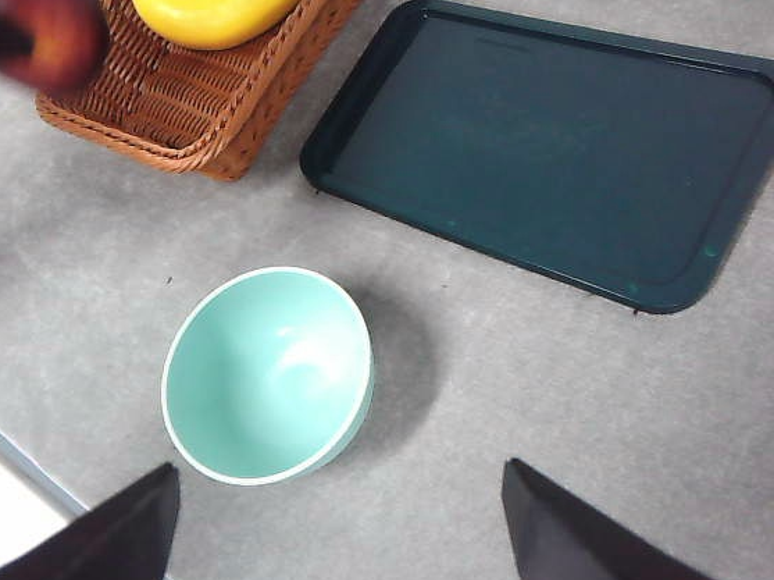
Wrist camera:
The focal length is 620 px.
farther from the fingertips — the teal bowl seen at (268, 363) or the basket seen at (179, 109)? the basket
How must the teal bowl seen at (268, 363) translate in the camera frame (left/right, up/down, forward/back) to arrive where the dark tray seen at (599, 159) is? 19.3 centimeters right, 11.9 centimeters up, 1.6 centimeters back
